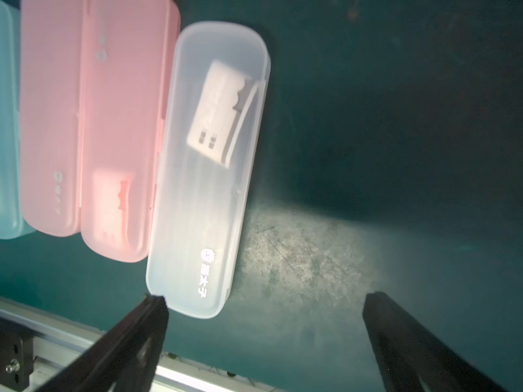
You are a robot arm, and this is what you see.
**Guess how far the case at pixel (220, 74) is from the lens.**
0.174 meters

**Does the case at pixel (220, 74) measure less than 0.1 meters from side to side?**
Yes

